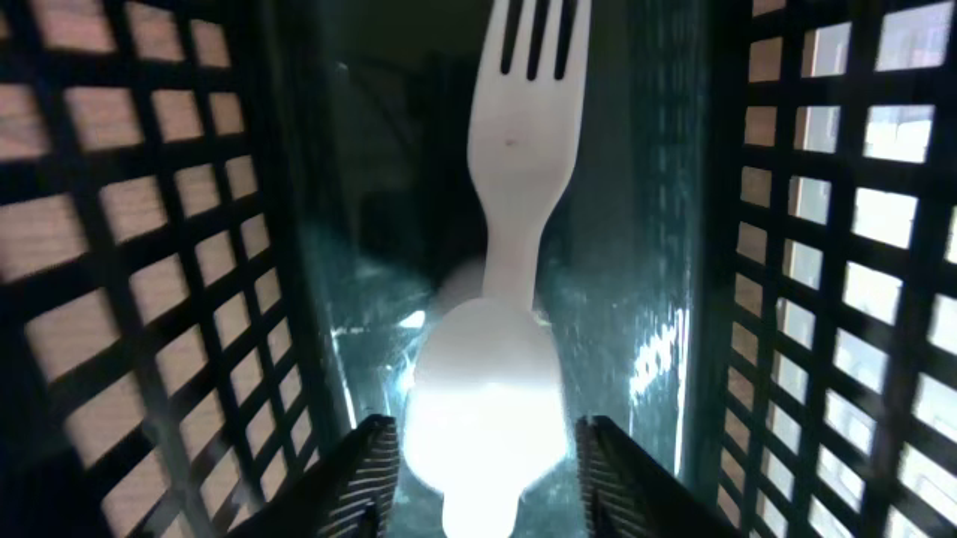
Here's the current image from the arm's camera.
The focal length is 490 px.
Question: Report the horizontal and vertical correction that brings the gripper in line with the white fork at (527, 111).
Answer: 0.4 inches to the right and 2.2 inches up, then it's aligned.

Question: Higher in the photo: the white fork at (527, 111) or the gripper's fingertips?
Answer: In the photo, the white fork at (527, 111) appears higher than the gripper's fingertips.

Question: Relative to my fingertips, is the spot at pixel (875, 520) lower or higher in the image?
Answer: The spot at pixel (875, 520) is lower in the image.

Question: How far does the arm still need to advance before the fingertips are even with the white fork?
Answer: It's 1.8 inches.

